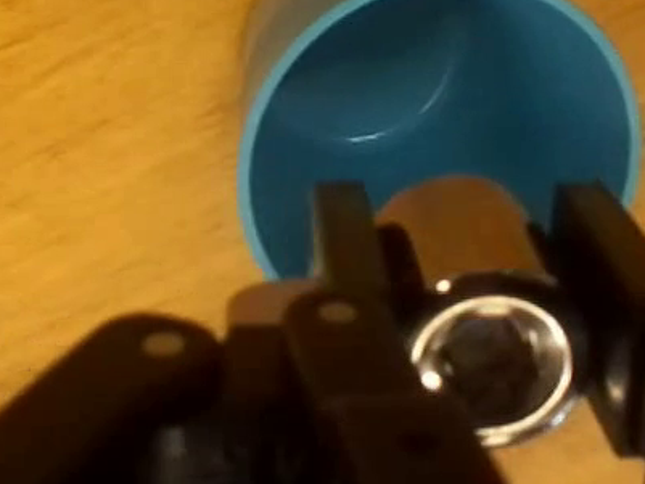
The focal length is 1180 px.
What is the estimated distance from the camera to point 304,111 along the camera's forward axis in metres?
0.292

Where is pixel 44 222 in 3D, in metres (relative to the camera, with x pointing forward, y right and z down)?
(0.302, -0.072, -0.005)

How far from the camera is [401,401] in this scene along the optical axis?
0.346 ft

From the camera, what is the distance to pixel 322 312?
128mm

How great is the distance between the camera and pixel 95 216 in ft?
0.995

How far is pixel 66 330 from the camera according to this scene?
0.316 meters

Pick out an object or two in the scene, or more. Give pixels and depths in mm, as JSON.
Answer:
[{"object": "cup", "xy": [502, 86], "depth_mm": 270}]

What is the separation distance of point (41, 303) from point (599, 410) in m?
0.189

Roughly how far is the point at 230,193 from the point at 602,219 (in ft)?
0.526

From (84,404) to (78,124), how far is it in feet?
0.629

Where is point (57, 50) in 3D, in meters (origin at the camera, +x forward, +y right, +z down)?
(0.283, -0.065, -0.047)

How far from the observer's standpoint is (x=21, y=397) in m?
0.111

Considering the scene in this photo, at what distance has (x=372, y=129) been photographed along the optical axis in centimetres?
29.5

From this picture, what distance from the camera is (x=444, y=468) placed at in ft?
0.315

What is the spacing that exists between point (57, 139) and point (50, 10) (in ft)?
0.109
